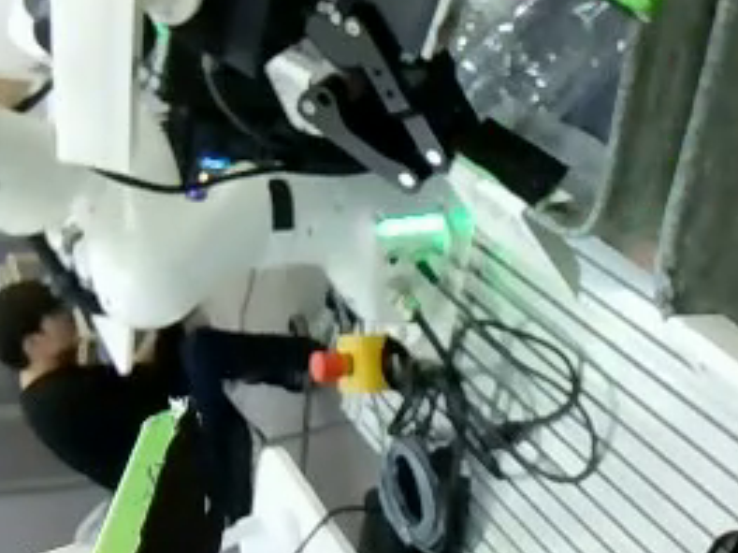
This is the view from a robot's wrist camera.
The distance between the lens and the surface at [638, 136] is 54 centimeters.
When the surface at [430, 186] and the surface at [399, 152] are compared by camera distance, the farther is the surface at [430, 186].
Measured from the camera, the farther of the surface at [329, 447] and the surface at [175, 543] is the surface at [329, 447].
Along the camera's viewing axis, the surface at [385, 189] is 110 centimeters out.
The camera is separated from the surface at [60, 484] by 428 centimeters.
